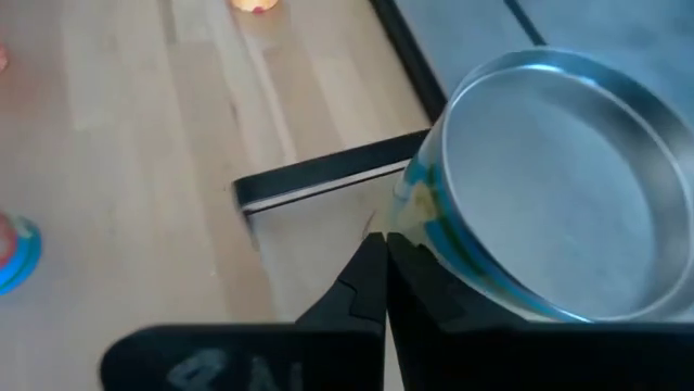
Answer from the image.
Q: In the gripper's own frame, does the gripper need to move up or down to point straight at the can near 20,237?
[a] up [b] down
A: b
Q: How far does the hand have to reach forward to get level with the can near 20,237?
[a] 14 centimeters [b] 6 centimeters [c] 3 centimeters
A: a
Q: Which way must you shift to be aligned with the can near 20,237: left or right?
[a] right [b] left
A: b
